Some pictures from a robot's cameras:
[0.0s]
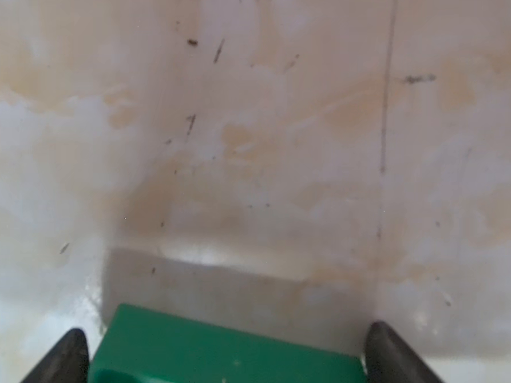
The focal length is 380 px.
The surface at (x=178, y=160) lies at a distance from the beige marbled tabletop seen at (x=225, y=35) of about 2.9 centimetres.
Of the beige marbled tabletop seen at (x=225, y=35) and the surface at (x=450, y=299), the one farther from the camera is the surface at (x=450, y=299).
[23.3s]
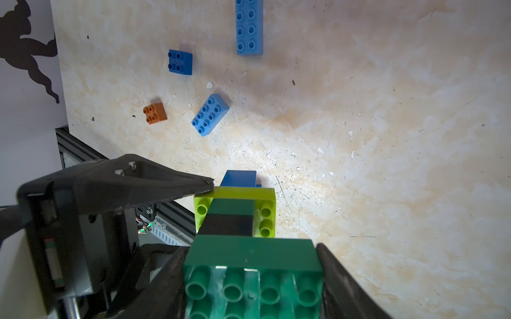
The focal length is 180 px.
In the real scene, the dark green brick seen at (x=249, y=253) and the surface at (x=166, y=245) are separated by 12.4 centimetres, point to point.
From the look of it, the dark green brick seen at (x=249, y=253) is 8.7 centimetres from the camera.
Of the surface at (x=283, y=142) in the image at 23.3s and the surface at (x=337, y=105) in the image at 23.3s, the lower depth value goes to the surface at (x=337, y=105) in the image at 23.3s.
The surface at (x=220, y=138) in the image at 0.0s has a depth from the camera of 8.9 centimetres.
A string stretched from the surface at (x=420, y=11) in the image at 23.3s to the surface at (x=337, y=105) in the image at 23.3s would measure 10.9 centimetres.
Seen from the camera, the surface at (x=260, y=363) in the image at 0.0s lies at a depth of 9.9 centimetres.
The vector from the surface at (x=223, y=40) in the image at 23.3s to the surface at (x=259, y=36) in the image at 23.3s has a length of 6.4 centimetres.
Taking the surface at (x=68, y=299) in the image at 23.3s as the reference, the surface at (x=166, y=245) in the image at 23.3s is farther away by 5.8 centimetres.
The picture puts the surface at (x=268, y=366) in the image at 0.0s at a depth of 9.9 centimetres.
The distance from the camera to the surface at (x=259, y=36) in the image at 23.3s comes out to 23.4 centimetres.
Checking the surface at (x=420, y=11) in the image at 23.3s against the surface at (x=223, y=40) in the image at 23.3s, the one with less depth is the surface at (x=420, y=11) in the image at 23.3s.
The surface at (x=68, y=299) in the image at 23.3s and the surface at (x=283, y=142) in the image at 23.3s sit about 25.4 centimetres from each other.
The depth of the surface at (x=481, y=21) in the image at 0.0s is 7.9 centimetres.
